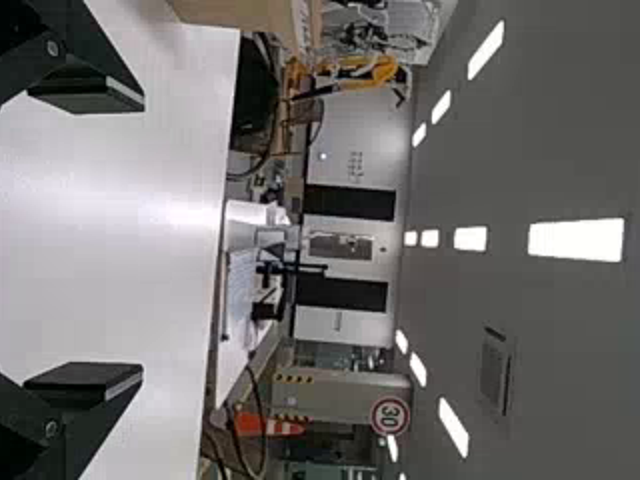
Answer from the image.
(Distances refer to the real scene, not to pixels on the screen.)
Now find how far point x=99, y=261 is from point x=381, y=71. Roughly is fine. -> ~6.2 meters
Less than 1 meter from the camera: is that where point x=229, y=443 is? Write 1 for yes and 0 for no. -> 0
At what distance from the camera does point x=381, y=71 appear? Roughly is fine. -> ~6.0 meters
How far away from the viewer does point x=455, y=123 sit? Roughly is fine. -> ~6.6 meters
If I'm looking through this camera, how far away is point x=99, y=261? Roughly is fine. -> ~0.4 meters
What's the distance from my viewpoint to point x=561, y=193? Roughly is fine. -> ~3.3 meters
